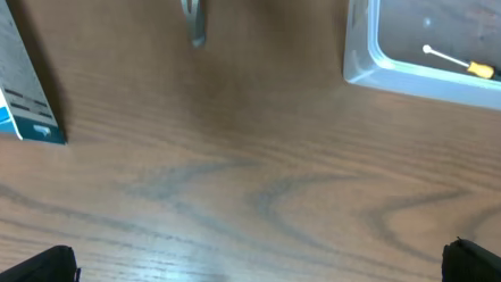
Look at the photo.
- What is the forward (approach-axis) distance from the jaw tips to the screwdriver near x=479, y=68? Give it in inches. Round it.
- 12in.
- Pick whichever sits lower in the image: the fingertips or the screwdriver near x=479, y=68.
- The fingertips.
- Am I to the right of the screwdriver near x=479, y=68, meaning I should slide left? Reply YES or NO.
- NO.
